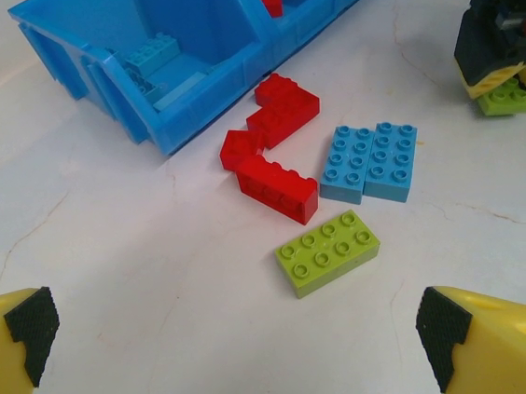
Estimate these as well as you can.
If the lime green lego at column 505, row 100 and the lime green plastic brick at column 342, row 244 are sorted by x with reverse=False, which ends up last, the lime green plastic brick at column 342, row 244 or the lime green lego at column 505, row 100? the lime green lego
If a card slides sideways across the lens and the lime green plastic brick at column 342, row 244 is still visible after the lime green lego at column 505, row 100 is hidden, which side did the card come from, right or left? right
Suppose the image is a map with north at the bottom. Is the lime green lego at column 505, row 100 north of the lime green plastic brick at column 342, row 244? no
